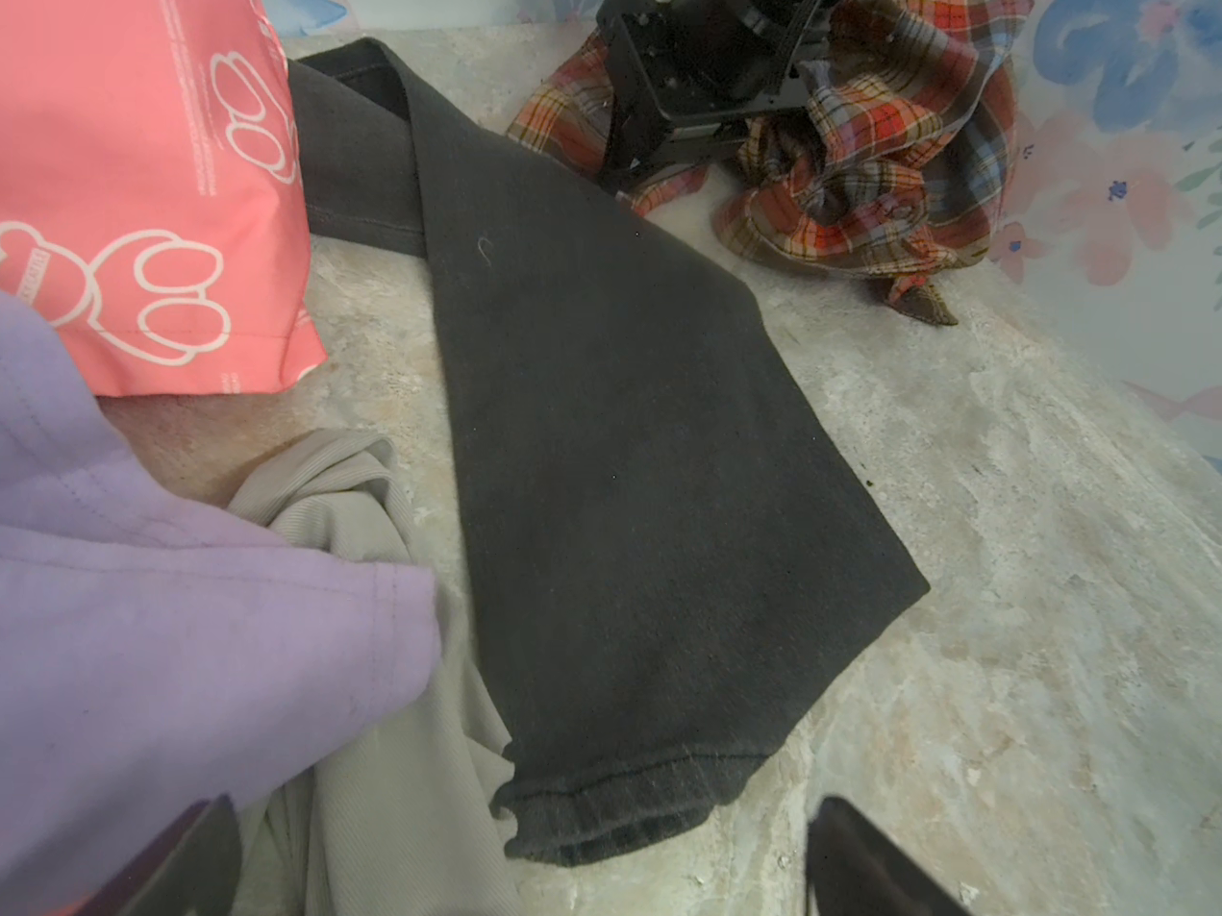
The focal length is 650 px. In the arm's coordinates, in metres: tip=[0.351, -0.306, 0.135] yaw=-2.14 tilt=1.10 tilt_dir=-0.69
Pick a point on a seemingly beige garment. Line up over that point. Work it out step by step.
Seemingly beige garment: pixel (402, 830)
Where the gripper would land: (425, 892)
Gap right in the picture ≈ -0.009 m
Gap up in the picture ≈ 0.013 m
Picture right, in the arm's axes = (cos(yaw), sin(yaw)) = (cos(-2.14), sin(-2.14)) = (-0.539, -0.842)
Picture up, in the arm's axes = (-sin(yaw), cos(yaw)) = (0.842, -0.539)
Move = gap right × picture right + gap up × picture up = -0.009 × (-0.539, -0.842) + 0.013 × (0.842, -0.539) = (0.016, 0.001) m
Target = tip + move = (0.351, -0.306) + (0.016, 0.001) = (0.367, -0.305) m
Distance to move = √(0.016² + 0.001²) = 0.016 m
Lined up to begin with (within 0.02 m)? 0.016 < 0.02, so yes
